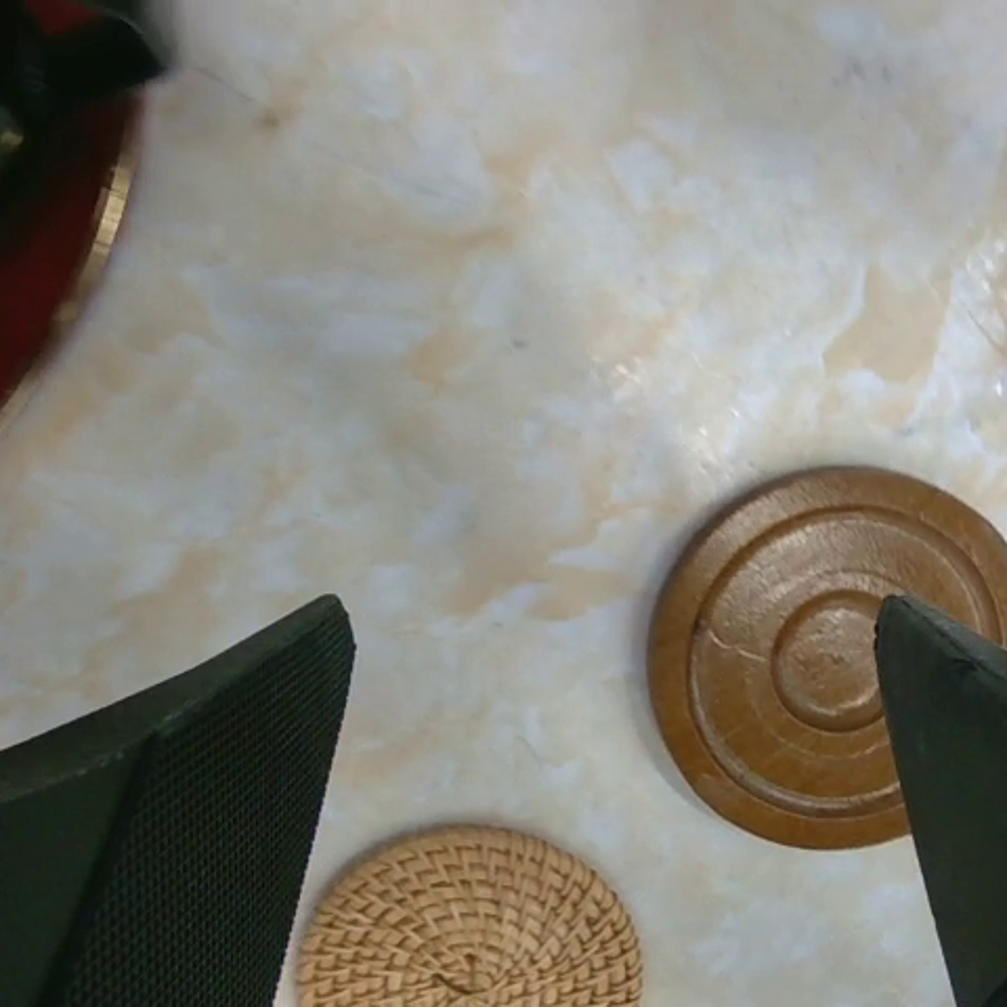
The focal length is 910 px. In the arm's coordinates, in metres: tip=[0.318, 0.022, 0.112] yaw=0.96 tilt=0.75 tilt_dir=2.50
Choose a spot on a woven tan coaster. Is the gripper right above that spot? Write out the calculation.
Woven tan coaster: pixel (468, 919)
Going straight down, the gripper lands at: (600, 530)
Error right in the picture ~ -0.037 m
Error up in the picture ~ -0.113 m
Picture right, in the arm's axes = (cos(yaw), sin(yaw)) = (cos(0.96), sin(0.96)) = (0.574, 0.819)
Picture up, in the arm's axes = (-sin(yaw), cos(yaw)) = (-0.819, 0.574)
Move = error right * picture right + error up * picture up = -0.037 * (0.574, 0.819) + (-0.113) * (-0.819, 0.574) = (0.071, -0.095) m
New position = tip + move = (0.318, 0.022) + (0.071, -0.095) = (0.389, -0.073) m
Distance to move = sqrt(0.071**2 + (-0.095)**2) = 0.119 m
Lined up (within 0.02 m)? 0.119 >= 0.02, so no
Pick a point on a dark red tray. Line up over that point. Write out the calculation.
Dark red tray: pixel (24, 252)
Going straight down, the gripper lands at: (600, 530)
Error right in the picture ~ -0.136 m
Error up in the picture ~ 0.070 m
Picture right, in the arm's axes = (cos(yaw), sin(yaw)) = (cos(0.96), sin(0.96)) = (0.574, 0.819)
Picture up, in the arm's axes = (-sin(yaw), cos(yaw)) = (-0.819, 0.574)
Move = error right * picture right + error up * picture up = -0.136 * (0.574, 0.819) + 0.070 * (-0.819, 0.574) = (-0.135, -0.071) m
New position = tip + move = (0.318, 0.022) + (-0.135, -0.071) = (0.183, -0.049) m
Distance to move = sqrt((-0.135)**2 + (-0.071)**2) = 0.153 m
Lined up before the move (within 0.02 m)? 0.153 >= 0.02, so no
